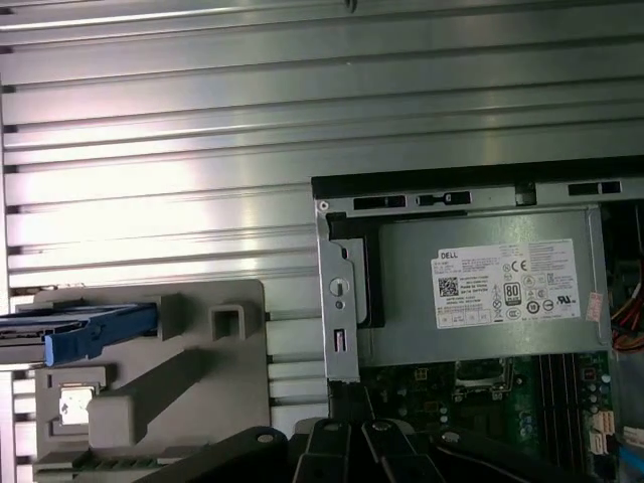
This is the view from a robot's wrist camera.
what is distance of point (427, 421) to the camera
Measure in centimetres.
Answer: 34.6 centimetres
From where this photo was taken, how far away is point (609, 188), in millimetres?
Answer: 205 millimetres
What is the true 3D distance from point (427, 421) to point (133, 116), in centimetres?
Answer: 39.5 centimetres
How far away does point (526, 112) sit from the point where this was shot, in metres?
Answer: 0.377 metres
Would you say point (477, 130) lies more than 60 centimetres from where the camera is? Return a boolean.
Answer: false
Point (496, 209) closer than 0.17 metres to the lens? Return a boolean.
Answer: false
